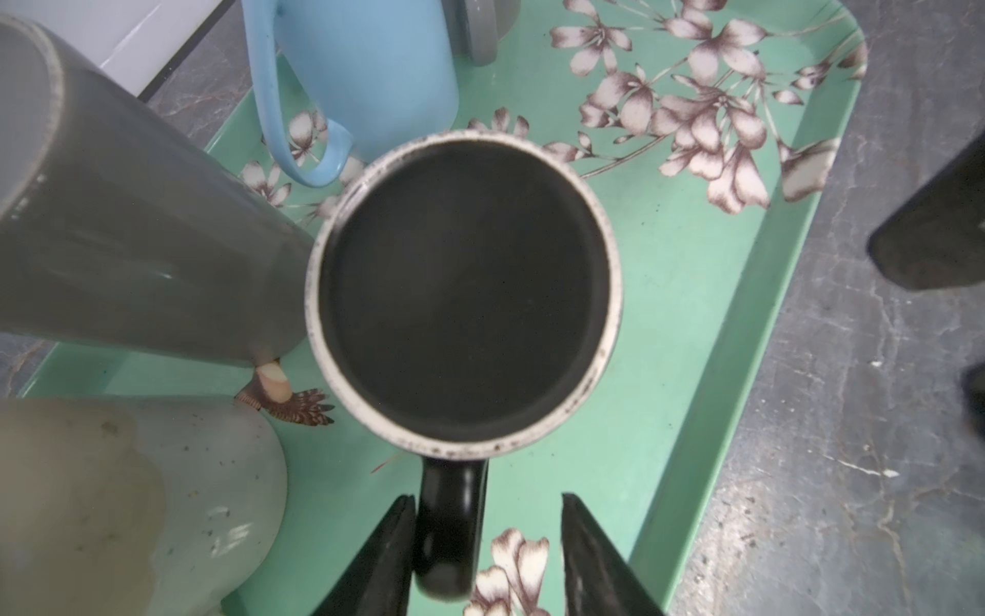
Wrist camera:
Input: What horizontal direction, left or right, takes the tray @ column 610, row 78 to the blue mug @ column 367, row 52 in this picture?
Output: left
Input: I need the tall grey mug @ column 149, row 257 at the blue mug @ column 367, row 52. Do I move it left or right in the picture?
Output: right
Input: If someone slid the blue mug @ column 367, row 52 over to the tall grey mug @ column 149, row 257, would it travel up or down in the frame?
Output: down
Input: To end up at the tall grey mug @ column 149, row 257, does the tray @ column 610, row 78 have to move farther from the camera or closer to it?
Output: closer
Input: Using the tray @ column 610, row 78 as the origin, is the tall grey mug @ column 149, row 257 up or down along the image's vertical axis?
Output: down
Input: Would 7 centimetres of travel straight ahead put the fingertips further forward than the blue mug @ column 367, row 52? Return a boolean.
Output: false
